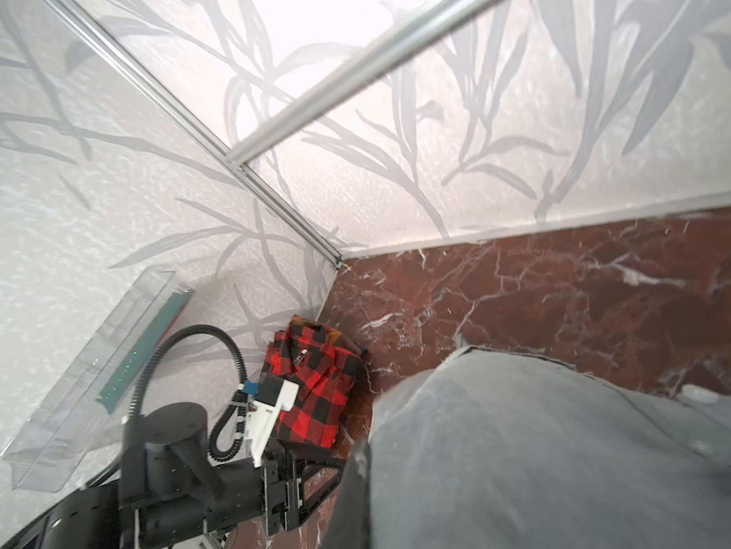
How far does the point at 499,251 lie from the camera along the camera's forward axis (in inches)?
23.69

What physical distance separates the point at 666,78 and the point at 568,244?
23.2cm

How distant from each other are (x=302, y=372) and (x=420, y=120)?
1.649ft

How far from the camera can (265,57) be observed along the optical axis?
1.729 ft

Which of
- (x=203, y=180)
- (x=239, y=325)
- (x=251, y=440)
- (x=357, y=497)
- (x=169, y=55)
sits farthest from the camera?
(x=239, y=325)

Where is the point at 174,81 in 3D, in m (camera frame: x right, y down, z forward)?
(-0.394, -0.372, 0.641)

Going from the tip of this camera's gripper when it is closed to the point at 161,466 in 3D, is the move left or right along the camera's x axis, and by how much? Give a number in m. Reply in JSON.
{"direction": "left", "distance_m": 0.183}

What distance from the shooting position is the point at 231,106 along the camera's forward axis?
64.6cm

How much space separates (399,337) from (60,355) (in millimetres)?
624

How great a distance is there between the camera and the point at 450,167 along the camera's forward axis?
22.83 inches

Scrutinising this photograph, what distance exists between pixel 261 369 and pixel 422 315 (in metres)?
0.417

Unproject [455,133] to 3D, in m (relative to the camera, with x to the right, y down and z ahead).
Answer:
(0.151, -0.221, 0.519)

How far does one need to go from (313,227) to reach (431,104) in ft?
1.688

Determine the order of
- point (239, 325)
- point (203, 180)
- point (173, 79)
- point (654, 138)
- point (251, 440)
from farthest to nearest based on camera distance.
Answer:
point (239, 325), point (203, 180), point (173, 79), point (654, 138), point (251, 440)

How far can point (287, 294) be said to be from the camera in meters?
0.889

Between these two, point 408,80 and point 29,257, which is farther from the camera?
point 29,257

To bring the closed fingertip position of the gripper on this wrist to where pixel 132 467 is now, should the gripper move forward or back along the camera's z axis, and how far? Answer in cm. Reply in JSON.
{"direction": "forward", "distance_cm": 17.5}

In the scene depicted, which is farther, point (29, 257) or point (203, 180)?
point (203, 180)

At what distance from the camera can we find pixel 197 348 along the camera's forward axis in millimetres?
716

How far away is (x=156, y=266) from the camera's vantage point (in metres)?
0.666

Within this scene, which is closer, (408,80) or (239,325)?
(408,80)

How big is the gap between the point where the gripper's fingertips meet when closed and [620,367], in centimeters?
45.0

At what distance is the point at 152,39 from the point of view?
0.573 meters

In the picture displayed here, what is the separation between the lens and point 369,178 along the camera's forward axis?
0.678 m

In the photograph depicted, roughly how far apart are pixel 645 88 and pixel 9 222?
95.6 cm

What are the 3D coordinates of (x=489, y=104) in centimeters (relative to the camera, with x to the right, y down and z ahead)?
(18.6, -23.8, 46.3)

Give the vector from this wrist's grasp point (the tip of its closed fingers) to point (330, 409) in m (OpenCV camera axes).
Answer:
(-0.065, 0.184, 0.479)
